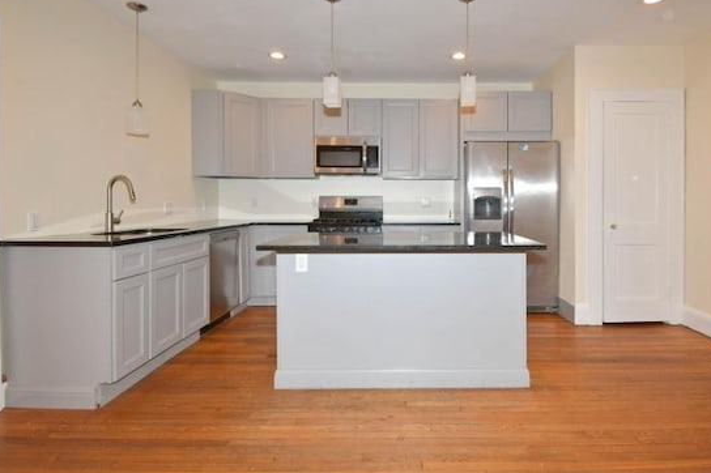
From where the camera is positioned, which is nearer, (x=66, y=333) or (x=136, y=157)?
(x=66, y=333)

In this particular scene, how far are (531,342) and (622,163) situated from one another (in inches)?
75.1

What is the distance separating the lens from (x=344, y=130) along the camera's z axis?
5.33 meters

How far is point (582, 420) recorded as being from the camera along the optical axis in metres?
2.41

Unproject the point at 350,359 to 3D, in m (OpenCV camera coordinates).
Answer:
(-0.03, 0.76, 2.90)

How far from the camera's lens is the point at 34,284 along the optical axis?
104 inches

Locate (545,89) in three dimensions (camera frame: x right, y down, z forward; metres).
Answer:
(2.08, -1.60, 5.10)

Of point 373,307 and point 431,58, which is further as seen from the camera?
point 431,58

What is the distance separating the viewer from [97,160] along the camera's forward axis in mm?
3409

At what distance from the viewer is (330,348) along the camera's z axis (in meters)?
2.90

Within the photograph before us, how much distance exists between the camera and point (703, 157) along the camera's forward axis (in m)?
3.95

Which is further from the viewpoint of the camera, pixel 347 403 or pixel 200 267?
pixel 200 267

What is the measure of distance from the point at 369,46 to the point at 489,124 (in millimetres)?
1615

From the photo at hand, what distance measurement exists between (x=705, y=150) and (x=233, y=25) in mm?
4094

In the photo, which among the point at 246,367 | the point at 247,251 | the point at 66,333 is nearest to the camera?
the point at 66,333

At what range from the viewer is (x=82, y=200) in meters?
3.25

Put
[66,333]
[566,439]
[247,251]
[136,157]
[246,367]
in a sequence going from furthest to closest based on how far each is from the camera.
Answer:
[247,251]
[136,157]
[246,367]
[66,333]
[566,439]

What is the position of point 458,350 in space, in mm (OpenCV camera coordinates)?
(626, 696, 2852)

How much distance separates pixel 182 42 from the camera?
430cm

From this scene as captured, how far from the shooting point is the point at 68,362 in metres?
2.67

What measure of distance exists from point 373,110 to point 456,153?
1.05 m

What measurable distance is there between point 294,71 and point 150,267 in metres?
2.90

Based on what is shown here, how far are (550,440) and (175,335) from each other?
8.48ft
